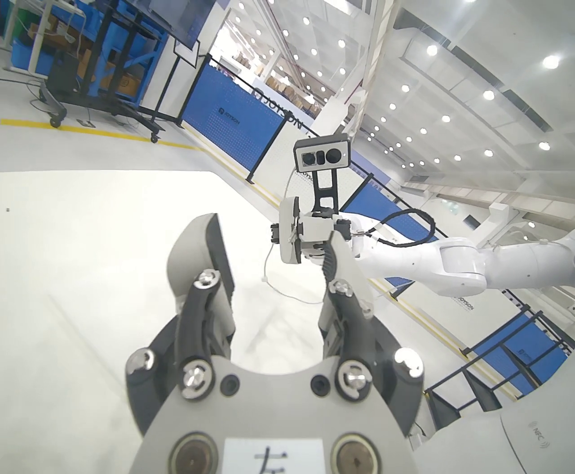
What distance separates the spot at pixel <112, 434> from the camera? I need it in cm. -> 16.3
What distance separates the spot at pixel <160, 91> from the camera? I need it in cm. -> 261.2
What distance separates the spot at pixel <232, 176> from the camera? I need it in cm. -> 309.5
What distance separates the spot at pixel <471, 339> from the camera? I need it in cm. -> 312.2
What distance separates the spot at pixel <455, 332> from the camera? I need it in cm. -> 318.5
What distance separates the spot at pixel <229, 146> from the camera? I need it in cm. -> 321.9
